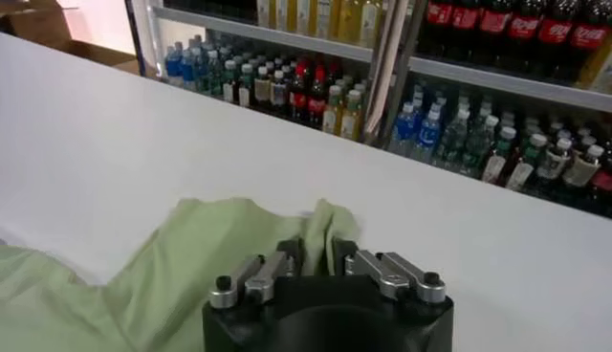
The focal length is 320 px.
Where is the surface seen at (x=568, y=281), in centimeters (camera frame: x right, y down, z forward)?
(18.1, 7.1, 22.0)

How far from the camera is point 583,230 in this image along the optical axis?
0.859 feet

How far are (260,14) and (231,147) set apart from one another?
90.0 cm

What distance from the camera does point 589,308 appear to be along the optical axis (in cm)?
20.5

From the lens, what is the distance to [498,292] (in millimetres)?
207

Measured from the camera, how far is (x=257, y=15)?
1.06 m

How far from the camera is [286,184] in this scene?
10.52 inches

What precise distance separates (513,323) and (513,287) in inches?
1.10

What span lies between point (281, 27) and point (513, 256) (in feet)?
3.19

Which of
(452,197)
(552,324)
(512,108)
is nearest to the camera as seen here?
(552,324)

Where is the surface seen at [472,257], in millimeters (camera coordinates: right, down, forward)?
(117, 56, 227)

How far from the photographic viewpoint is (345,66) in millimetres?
1139

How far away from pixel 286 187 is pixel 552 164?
0.90 meters

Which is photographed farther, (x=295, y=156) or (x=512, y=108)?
(x=512, y=108)

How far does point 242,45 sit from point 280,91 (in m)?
0.30

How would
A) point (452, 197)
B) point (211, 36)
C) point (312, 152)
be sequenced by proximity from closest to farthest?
1. point (452, 197)
2. point (312, 152)
3. point (211, 36)

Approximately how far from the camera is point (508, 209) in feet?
0.89

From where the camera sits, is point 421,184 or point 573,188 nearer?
point 421,184

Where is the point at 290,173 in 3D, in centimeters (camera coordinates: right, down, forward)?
(-1.7, -0.5, 27.7)

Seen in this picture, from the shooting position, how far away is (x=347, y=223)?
9.88 inches

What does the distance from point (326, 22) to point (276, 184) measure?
0.84 meters

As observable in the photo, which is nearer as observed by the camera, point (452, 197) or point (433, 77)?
point (452, 197)

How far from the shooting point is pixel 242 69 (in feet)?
3.74
